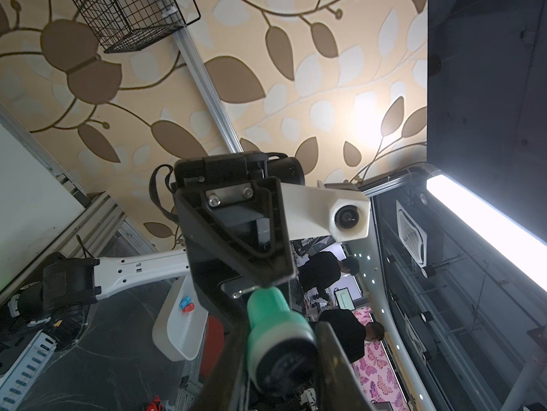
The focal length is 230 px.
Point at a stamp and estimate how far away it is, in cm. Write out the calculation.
Location: (274, 334)
Endpoints: (247, 341), (316, 342)
Size in the image = √((316 − 247)² + (342 − 341)²) = 69 px
Physical size ≈ 2.2 cm
Distance from the camera = focal length × physical size / size in the image = 230 × 2.2 / 69 = 7.3 cm
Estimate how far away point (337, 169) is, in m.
0.685
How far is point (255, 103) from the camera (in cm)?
57.0
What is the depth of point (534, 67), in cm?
205.4
